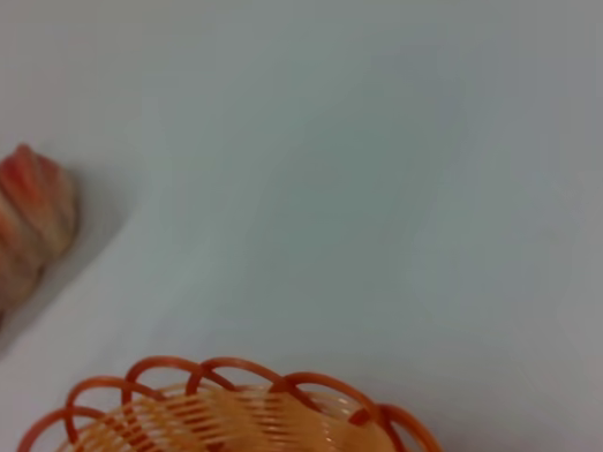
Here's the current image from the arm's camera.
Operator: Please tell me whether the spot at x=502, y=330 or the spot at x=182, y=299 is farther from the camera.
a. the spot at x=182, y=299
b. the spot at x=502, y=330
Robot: a
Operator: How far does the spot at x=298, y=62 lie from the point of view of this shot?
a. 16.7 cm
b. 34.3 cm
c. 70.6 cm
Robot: b
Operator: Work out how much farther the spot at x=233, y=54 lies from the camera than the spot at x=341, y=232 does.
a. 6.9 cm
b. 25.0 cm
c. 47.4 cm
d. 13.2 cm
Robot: a
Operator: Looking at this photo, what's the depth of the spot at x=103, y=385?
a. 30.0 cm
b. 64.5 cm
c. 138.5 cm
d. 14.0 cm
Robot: a
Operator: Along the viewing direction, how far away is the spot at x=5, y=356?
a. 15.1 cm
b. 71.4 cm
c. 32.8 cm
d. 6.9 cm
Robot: c
